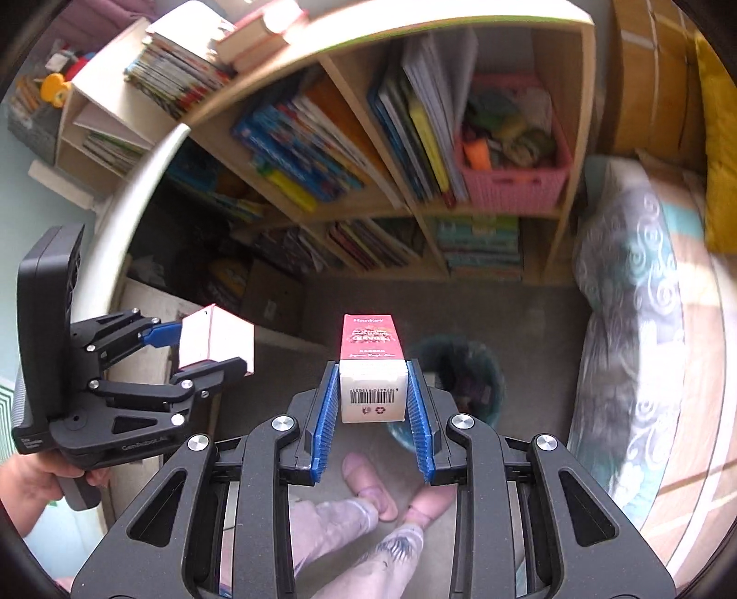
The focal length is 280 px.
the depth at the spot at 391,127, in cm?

34.8

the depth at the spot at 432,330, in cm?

81.6

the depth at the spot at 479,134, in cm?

38.6

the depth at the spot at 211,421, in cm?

92.4

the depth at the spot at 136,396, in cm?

10.3

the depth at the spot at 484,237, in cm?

60.3

